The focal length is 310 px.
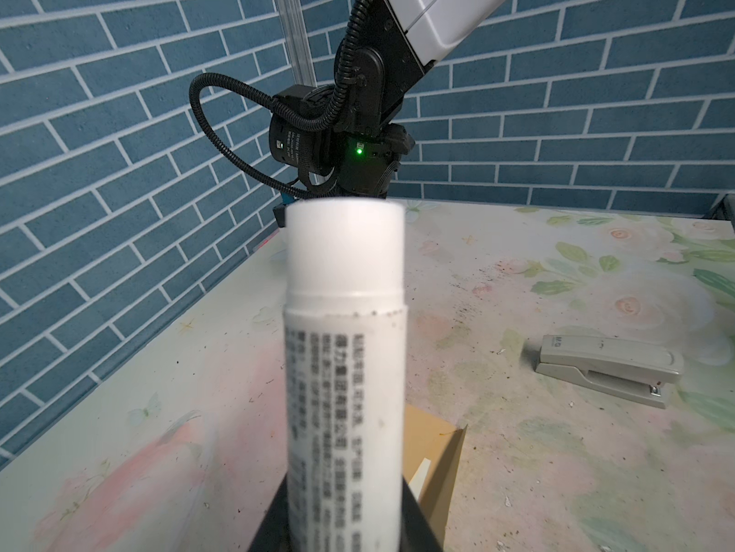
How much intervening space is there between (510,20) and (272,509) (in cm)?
65.6

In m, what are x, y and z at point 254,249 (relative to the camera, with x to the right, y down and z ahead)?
(-0.252, -0.051, 0.663)

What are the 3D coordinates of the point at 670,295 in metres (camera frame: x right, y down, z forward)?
(0.356, 0.024, 0.401)

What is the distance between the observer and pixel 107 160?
1.380ft

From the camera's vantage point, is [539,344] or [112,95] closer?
[539,344]

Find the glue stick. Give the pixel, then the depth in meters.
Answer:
(345,358), 0.051 meters

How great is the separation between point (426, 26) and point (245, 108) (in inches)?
19.05

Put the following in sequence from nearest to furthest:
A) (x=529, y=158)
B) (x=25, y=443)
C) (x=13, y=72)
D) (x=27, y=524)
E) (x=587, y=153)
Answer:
(x=27, y=524) < (x=13, y=72) < (x=25, y=443) < (x=587, y=153) < (x=529, y=158)

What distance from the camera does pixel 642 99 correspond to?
0.51m

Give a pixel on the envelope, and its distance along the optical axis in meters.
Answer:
(440, 459), 0.285 meters

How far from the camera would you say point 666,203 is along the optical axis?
0.56 m

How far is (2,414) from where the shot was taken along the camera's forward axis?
1.153 feet

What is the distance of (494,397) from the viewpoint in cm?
32.6

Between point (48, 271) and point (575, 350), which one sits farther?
point (48, 271)

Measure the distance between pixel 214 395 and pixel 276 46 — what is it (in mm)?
640

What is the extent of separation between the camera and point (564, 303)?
412 millimetres

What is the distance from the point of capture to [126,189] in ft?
1.46

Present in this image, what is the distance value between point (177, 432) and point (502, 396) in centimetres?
37.5

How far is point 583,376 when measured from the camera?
1.048 ft
